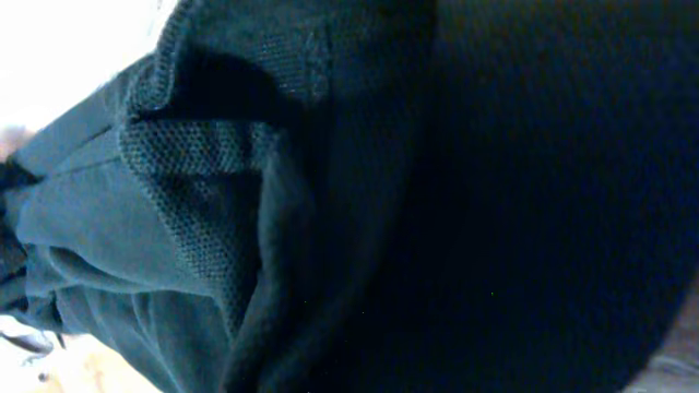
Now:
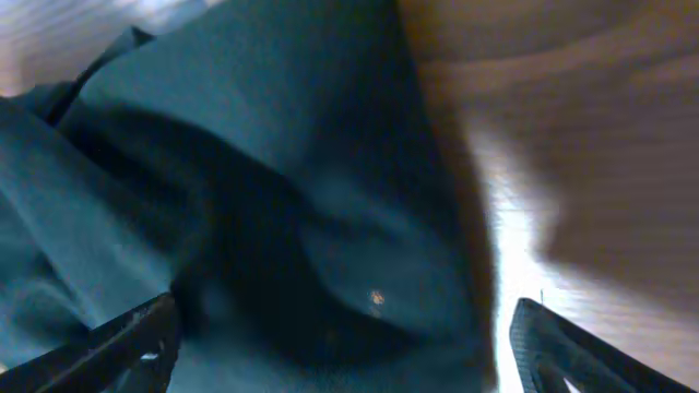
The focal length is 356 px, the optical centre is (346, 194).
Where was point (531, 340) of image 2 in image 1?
on the gripper
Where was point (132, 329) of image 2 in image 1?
on the gripper
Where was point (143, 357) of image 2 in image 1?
on the gripper
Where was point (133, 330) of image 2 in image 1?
on the gripper
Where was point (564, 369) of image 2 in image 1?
on the gripper
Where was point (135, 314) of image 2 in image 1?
on the gripper
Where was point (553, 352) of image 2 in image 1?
on the gripper
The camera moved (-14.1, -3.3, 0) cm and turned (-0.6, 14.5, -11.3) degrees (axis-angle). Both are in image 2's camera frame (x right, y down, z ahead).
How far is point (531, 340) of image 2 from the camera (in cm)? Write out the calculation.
Match in image 1: it moves with the camera, so can't triangulate
Depth by eye: about 8.4 cm
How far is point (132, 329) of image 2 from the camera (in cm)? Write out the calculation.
Match in image 1: it moves with the camera, so can't triangulate
Depth by eye: about 7.3 cm
